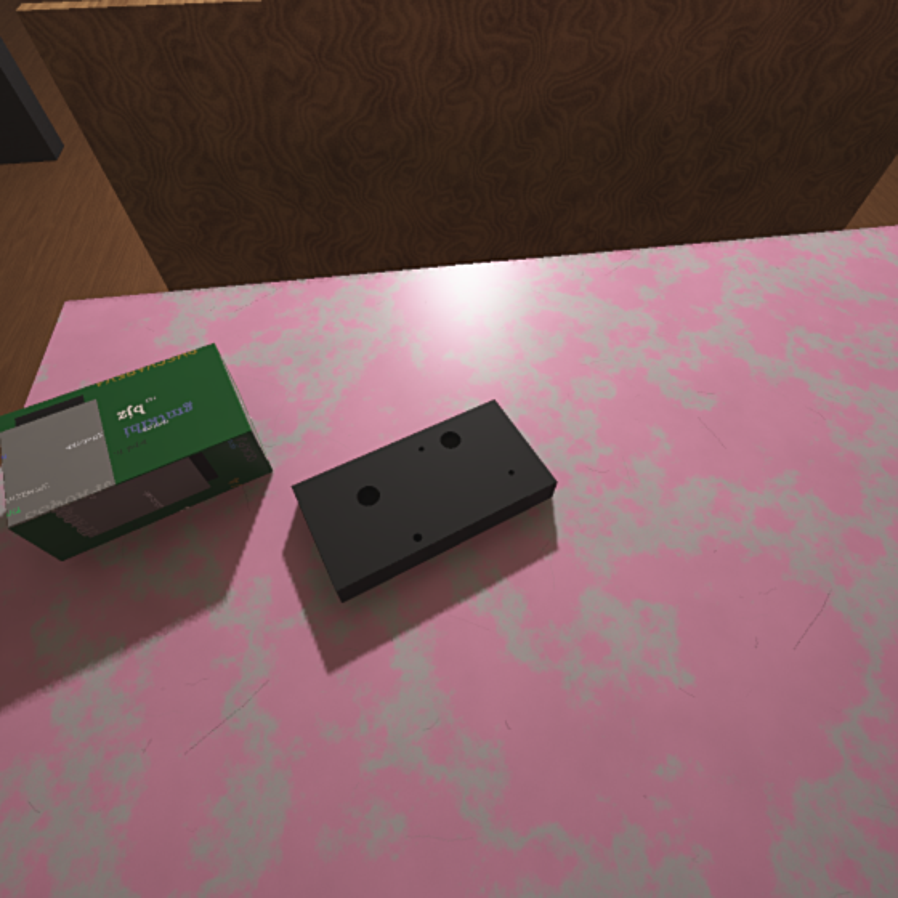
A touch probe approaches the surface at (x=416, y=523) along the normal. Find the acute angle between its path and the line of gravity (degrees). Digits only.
0

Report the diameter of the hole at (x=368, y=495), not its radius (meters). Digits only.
0.016

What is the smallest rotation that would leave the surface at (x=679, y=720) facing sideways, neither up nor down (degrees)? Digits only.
90

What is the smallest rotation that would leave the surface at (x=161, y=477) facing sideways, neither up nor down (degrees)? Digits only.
1

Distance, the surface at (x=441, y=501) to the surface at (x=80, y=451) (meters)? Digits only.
0.243

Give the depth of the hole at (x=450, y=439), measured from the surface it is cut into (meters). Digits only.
0.009

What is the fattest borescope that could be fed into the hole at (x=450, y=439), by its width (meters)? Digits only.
0.016

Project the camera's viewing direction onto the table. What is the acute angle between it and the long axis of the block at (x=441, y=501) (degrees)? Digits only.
61

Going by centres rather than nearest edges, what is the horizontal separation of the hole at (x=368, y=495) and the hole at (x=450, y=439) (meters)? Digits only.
0.075

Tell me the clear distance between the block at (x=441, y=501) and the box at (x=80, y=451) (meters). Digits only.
0.034

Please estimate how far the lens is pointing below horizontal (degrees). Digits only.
56

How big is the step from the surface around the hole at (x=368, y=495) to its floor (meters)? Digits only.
0.014

